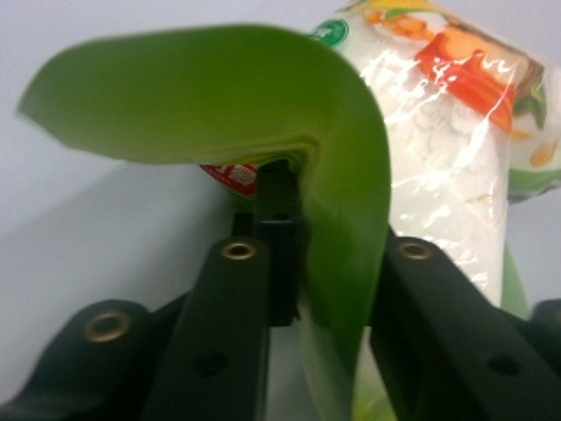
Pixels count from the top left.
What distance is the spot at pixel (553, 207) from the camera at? 0.189 m
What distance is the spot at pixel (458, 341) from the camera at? 0.054 m
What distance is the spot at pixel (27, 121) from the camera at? 0.137 m
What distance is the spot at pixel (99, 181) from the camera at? 0.140 m
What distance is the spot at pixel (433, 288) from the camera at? 0.065 m
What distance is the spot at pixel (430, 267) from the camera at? 0.071 m
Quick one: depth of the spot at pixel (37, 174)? 0.136 m
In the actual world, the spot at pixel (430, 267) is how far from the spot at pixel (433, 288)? 0.007 m
